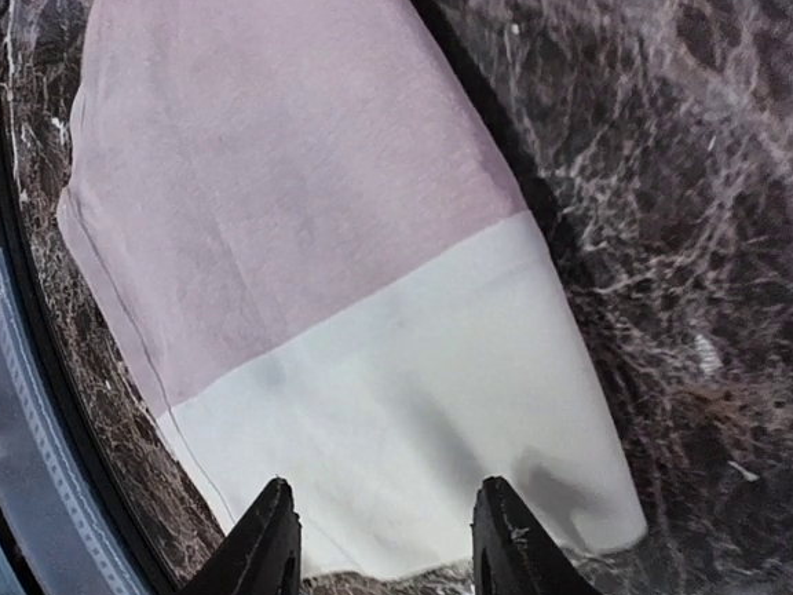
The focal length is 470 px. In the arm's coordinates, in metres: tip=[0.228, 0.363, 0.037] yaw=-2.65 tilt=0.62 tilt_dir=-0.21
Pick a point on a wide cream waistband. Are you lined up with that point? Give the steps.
Wide cream waistband: at (410, 394)
Where the gripper would land, going straight down: (423, 486)
Offset right in the picture ≈ -0.002 m
Offset up in the picture ≈ 0.025 m
Picture right, in the arm's axes = (cos(yaw), sin(yaw)) = (cos(-2.65), sin(-2.65)) = (-0.882, -0.472)
Picture up, in the arm's axes = (-sin(yaw), cos(yaw)) = (0.472, -0.882)
Move = offset right × picture right + offset up × picture up = -0.002 × (-0.882, -0.472) + 0.025 × (0.472, -0.882) = (0.014, -0.021) m
New position = tip + move = (0.228, 0.363) + (0.014, -0.021) = (0.242, 0.342) m
Distance to move = √(0.014² + (-0.021)²) = 0.025 m
Lined up (within 0.02 m)? 0.025 ≥ 0.02, so no
